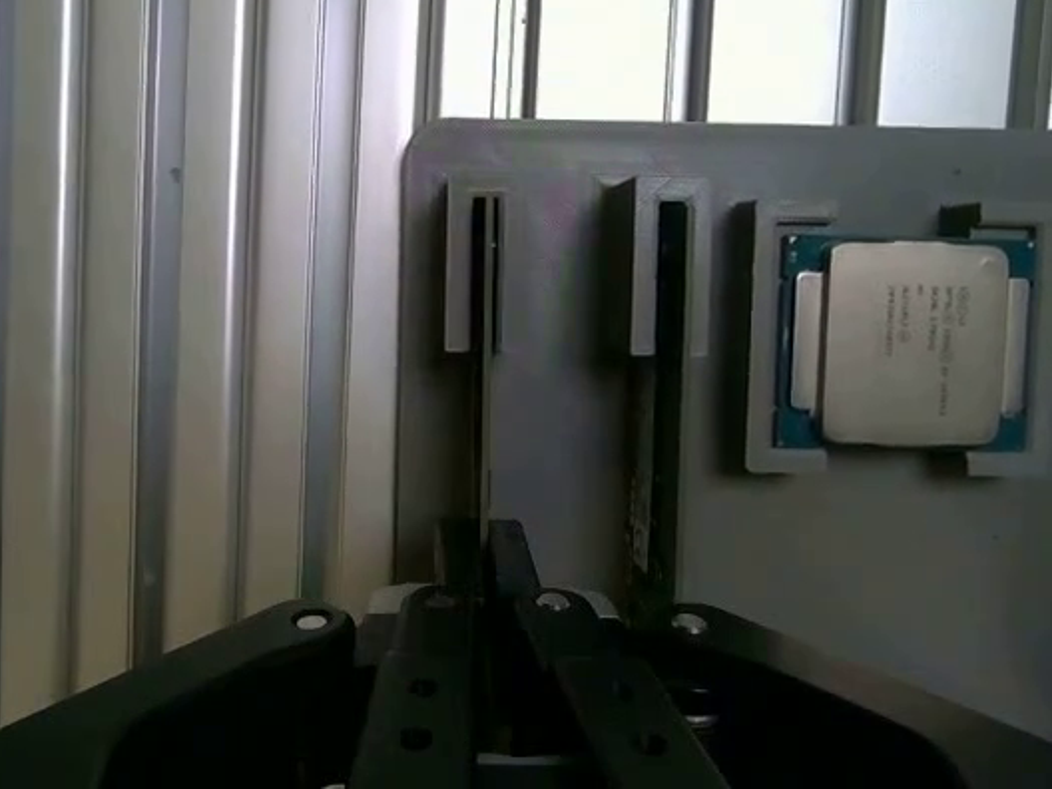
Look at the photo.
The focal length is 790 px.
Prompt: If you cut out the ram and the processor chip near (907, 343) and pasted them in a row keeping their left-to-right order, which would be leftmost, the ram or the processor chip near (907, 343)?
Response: the ram

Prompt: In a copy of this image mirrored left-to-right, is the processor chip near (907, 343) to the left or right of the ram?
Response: left

